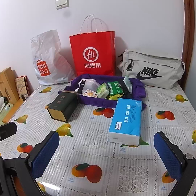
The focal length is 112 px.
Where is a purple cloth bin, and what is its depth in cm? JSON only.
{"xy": [97, 103], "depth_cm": 46.3}
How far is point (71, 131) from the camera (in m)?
0.372
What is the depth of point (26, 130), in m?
0.367
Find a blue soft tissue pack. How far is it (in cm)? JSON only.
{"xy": [127, 120], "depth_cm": 32.2}
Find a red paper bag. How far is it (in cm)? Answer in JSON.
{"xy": [93, 54], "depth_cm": 56.3}
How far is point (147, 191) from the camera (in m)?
0.193
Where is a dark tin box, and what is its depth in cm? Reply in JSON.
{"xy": [63, 106], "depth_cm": 38.6}
